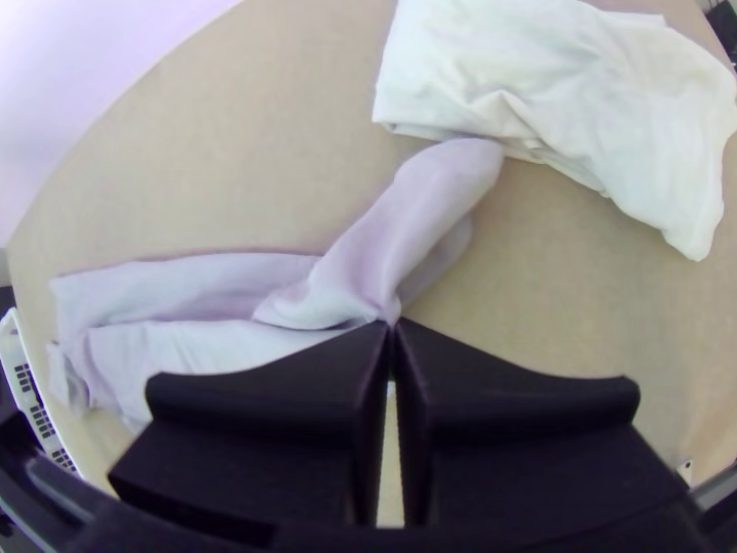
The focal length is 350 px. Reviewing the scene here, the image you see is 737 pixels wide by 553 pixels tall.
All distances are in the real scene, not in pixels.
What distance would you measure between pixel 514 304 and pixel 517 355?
0.142 feet

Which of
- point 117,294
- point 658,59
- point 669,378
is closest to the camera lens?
point 658,59

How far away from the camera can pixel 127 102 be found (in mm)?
316

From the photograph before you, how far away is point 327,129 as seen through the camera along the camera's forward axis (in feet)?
0.88

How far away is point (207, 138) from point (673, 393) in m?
0.52

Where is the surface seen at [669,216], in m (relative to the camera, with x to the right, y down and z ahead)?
(0.220, -0.037, 0.185)

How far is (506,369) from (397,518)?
32.6 cm

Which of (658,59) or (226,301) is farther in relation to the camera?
(226,301)

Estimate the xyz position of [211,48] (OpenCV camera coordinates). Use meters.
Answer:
(-0.170, -0.229, 0.283)

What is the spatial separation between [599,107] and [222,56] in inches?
13.44

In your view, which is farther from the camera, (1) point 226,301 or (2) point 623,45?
(1) point 226,301

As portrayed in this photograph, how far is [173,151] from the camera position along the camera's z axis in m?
0.30

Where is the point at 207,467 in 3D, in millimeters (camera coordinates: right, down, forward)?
(-20, 24, 36)

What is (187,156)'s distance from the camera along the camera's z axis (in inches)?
11.84

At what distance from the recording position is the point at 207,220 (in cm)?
30.4

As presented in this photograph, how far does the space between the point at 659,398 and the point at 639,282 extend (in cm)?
12.7

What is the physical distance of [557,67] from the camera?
18.7cm

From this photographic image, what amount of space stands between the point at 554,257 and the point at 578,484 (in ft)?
0.81

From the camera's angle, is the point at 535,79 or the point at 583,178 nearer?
the point at 535,79

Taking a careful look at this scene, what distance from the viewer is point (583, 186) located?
0.753 feet

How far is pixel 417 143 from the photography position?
0.25m

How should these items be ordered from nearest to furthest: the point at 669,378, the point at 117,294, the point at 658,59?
the point at 658,59
the point at 669,378
the point at 117,294

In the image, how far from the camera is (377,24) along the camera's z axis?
0.24 meters
